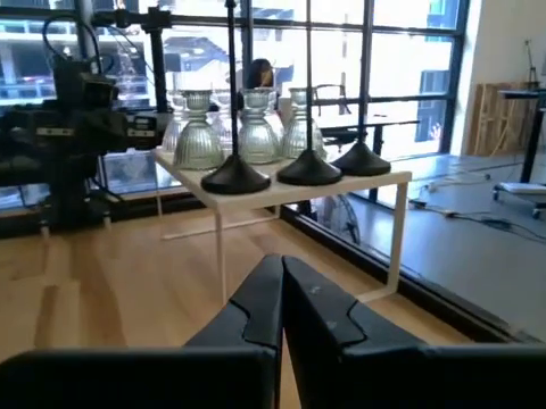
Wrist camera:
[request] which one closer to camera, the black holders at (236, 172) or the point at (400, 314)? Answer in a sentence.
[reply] Of the black holders at (236, 172) and the point at (400, 314), the camera is closer to the black holders at (236, 172).
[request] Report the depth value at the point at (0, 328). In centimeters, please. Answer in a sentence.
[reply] The point at (0, 328) lies at roughly 38.7 cm from the camera.
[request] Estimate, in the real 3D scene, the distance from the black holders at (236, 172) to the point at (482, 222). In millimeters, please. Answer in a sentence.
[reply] The distance separating the black holders at (236, 172) and the point at (482, 222) is roughly 3127 mm.
